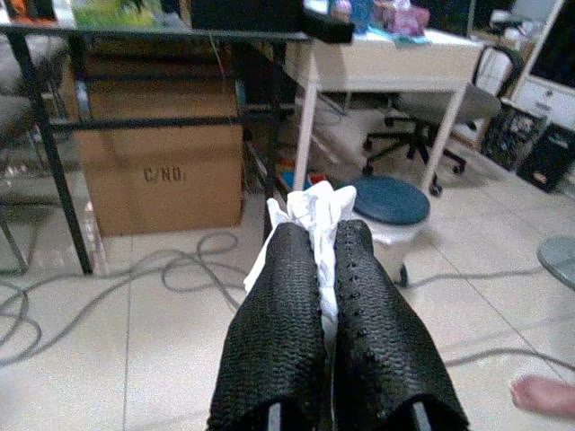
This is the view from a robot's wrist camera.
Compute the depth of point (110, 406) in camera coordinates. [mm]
I'd estimate 839 millimeters.
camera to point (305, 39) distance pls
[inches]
That's 36.3 inches.
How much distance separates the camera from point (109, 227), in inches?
Roughly 49.3 inches from the viewpoint.
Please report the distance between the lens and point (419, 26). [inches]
Point (419, 26) sits about 39.4 inches away.
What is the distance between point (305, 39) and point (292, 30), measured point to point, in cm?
~4.0 centimeters
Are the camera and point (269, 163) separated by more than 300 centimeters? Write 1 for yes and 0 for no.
0
